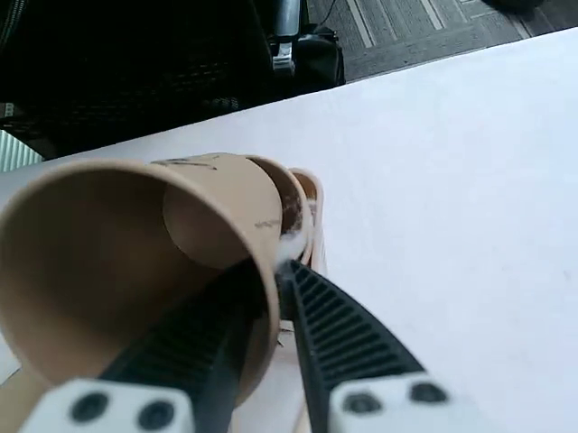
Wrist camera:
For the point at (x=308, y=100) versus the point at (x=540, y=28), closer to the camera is the point at (x=308, y=100).
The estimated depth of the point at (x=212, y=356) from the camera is 9 cm.
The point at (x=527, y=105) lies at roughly 38 cm from the camera.
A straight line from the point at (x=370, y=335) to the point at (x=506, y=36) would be 152 cm long.
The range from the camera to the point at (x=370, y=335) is 10 cm.
